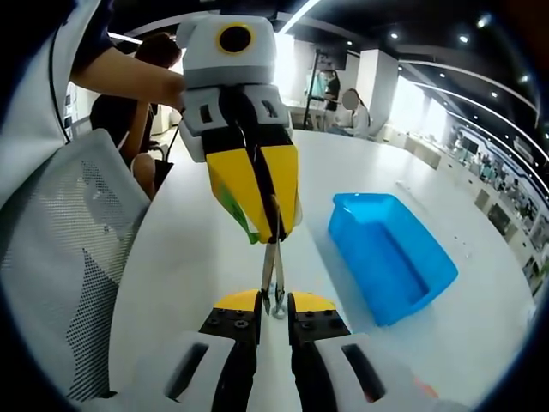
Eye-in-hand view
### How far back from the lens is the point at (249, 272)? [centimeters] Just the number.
18.3

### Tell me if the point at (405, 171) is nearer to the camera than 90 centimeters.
yes

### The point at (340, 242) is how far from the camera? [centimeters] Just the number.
21.4

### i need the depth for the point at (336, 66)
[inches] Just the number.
52.7

